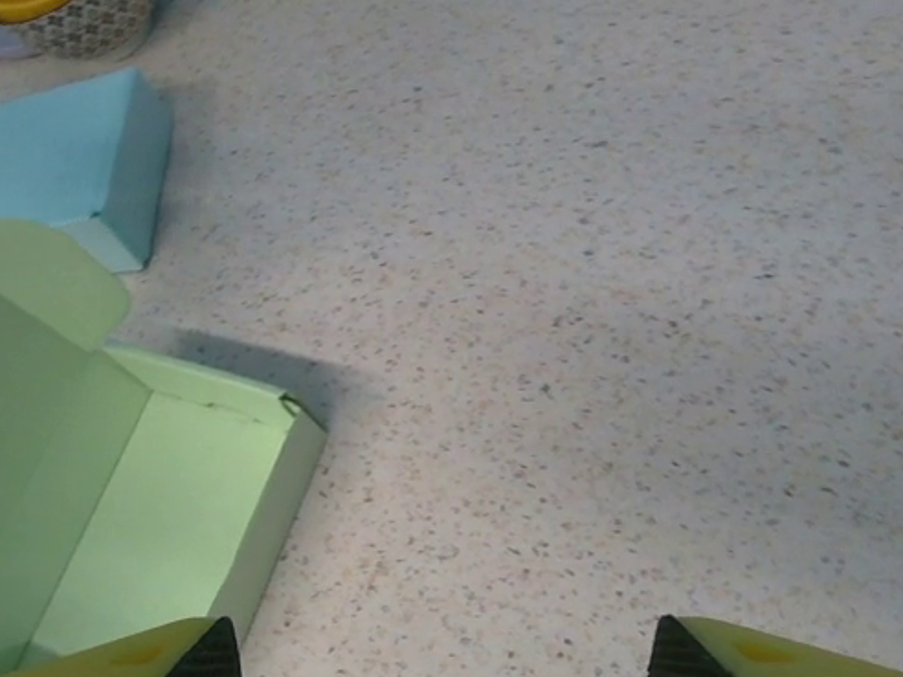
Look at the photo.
Q: Going sideways, which direction moves the gripper away from the paper box near (x=57, y=492): right or left?
1. right 2. left
A: 1.
Q: Horizontally in the image, which side of the gripper is the light blue box near (x=70, y=156) on?
1. right 2. left
A: 2.
Q: If someone slid the paper box near (x=57, y=492) over to the light blue box near (x=70, y=156), would it travel up or down in the frame?
1. down 2. up
A: 2.
Q: Is the gripper's fingertip position short of the paper box near (x=57, y=492) after moving 3 in forward?
1. Yes 2. No
A: 1.
